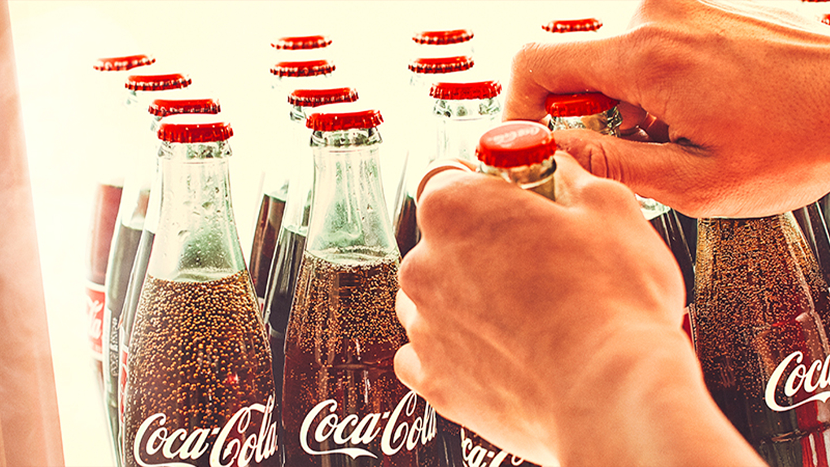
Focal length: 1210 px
The bottle body located at 280,164 is at a depth of 625mm.
The estimate for the length of the red bottle cap located at 193,129 is 30mm.
Between the blurred bottle in background located at 107,191 and the red bottle cap located at 193,129, the one more in the foreground is the red bottle cap.
